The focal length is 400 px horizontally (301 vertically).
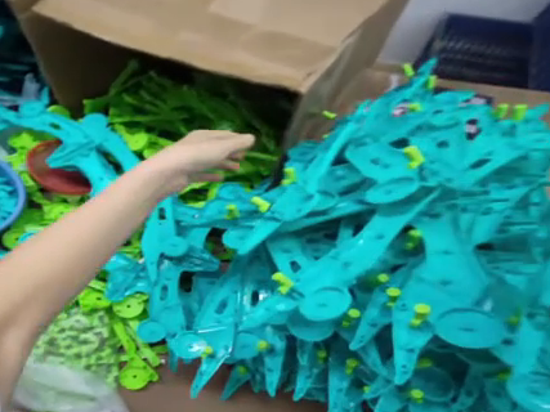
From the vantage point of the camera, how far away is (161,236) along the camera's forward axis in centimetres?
59.9

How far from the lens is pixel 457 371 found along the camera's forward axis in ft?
1.436

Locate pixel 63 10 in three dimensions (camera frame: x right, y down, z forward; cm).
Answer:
(-28.0, -33.9, 54.6)

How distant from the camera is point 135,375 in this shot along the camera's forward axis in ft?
1.755

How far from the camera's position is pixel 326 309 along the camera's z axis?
34.1cm

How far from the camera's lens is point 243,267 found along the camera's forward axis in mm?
532

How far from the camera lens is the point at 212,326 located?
48.1cm

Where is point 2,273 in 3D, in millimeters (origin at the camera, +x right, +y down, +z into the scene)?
(-185, 59, 240)

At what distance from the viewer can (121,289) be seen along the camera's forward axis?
556mm

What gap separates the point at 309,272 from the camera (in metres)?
0.388

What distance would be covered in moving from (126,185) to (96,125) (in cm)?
41.3

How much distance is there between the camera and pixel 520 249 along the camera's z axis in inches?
19.51

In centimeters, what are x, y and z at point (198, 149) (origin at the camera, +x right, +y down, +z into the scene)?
(-7.1, -6.8, 38.1)
